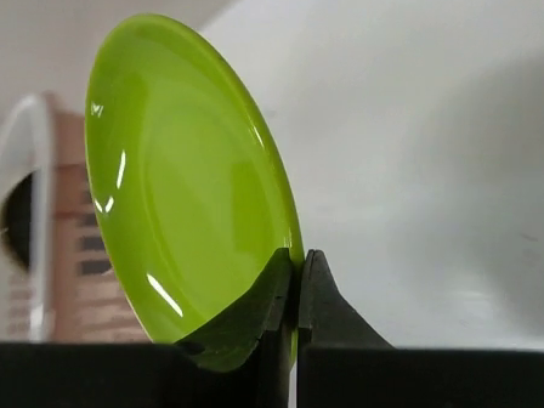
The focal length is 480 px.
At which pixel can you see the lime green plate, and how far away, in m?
(181,171), 0.205 m

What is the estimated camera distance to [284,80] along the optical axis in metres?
0.42

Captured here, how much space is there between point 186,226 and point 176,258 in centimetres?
1.9

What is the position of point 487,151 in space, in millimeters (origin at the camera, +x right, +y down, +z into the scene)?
(126, -31, 266)

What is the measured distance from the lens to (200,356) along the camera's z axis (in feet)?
0.23

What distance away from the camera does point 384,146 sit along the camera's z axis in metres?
0.33

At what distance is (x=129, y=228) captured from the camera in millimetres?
239

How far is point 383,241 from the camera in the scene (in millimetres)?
326

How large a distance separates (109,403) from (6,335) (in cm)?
74.4

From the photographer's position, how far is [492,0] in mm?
267

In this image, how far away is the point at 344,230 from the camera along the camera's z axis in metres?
0.36

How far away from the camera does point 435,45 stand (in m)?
0.30

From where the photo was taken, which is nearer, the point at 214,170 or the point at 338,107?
the point at 214,170

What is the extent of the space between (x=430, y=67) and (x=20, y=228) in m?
0.52

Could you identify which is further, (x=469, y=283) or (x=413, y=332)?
(x=413, y=332)

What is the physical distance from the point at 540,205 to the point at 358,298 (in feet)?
0.48

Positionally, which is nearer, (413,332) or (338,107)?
(413,332)

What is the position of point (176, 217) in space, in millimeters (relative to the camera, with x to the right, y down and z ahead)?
(-41, 6, 215)
